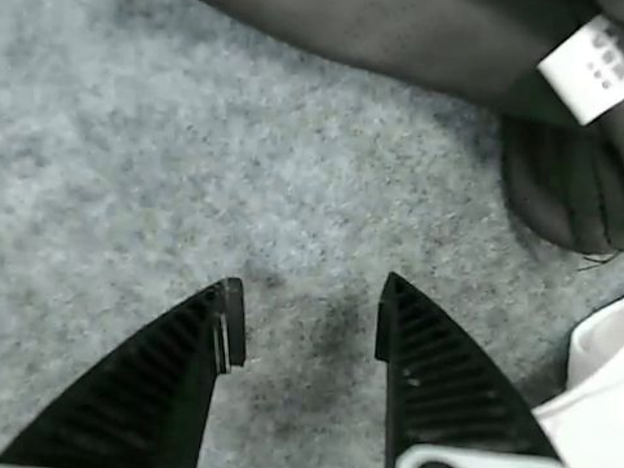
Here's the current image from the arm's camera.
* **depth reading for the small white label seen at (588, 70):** 0.104m.
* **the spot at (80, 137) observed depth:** 0.111m.
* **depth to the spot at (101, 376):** 0.096m.
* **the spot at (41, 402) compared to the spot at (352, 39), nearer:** The spot at (352, 39).
